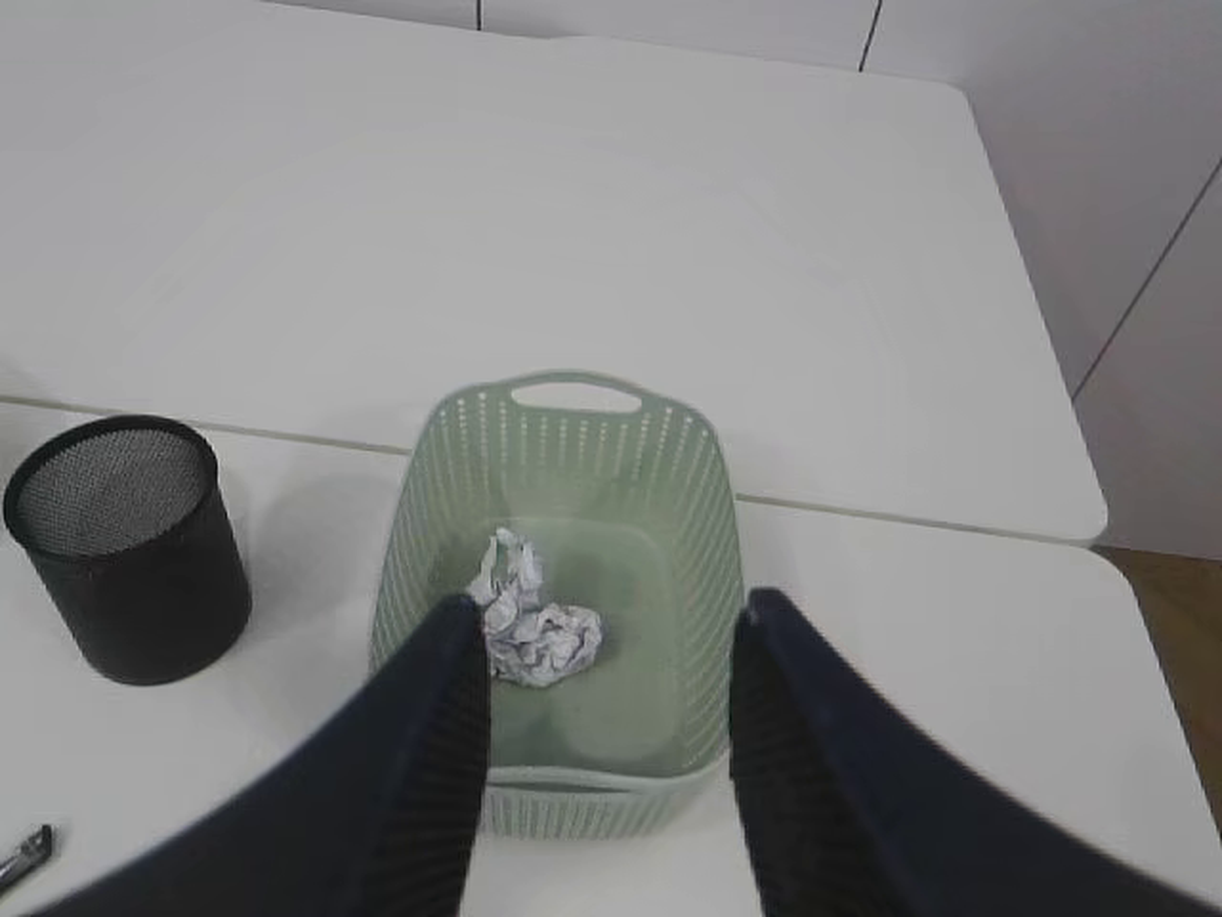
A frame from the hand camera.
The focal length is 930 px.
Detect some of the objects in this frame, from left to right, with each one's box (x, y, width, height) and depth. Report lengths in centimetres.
1. black mesh pen holder: [4, 416, 248, 270], 47.1 cm
2. green plastic basket: [372, 373, 373, 466], 52.6 cm
3. crumpled plastic bag: [468, 527, 135, 161], 44.5 cm

